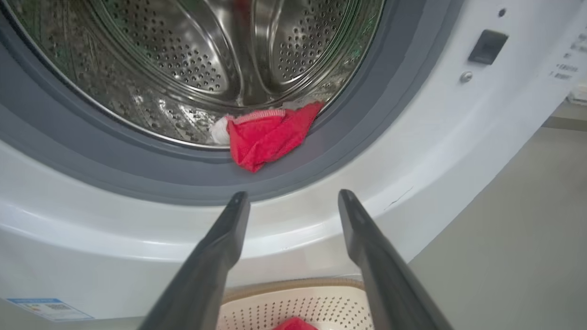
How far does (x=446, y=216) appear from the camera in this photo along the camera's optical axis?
275mm

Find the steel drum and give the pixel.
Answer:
(181,56)

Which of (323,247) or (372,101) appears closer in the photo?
(372,101)

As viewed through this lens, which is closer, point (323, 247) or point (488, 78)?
point (488, 78)

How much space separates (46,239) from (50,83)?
0.141 metres

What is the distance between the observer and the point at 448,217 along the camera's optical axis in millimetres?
278

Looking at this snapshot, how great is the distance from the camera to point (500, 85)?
166mm

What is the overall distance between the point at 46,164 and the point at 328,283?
34.1 centimetres

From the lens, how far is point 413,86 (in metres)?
0.160

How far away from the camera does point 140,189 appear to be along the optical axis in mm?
199

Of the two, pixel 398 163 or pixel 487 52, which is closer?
pixel 487 52

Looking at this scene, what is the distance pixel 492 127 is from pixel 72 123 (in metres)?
0.349

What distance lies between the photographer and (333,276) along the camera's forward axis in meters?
0.344

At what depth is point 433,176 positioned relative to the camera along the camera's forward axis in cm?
21.5

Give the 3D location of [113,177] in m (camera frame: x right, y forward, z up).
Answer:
(-0.152, 0.188, -0.011)

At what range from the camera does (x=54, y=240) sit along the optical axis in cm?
20.3

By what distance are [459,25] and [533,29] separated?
55 mm

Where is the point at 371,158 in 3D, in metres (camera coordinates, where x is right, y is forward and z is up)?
(0.073, 0.211, 0.006)
